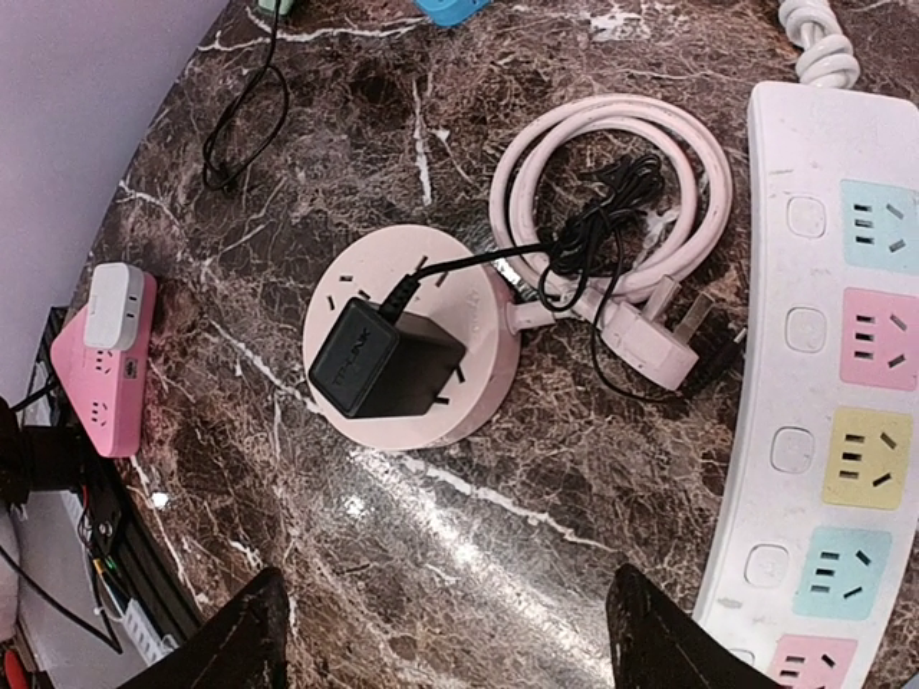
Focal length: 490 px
**Question:** Were this image turned on its side clockwise, would the plug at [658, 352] be shown below or above the black adapter?
**Answer:** Below

**Question:** Were the plug and the black adapter swapped, would the camera then see the plug to the right or left of the black adapter?
**Answer:** Left

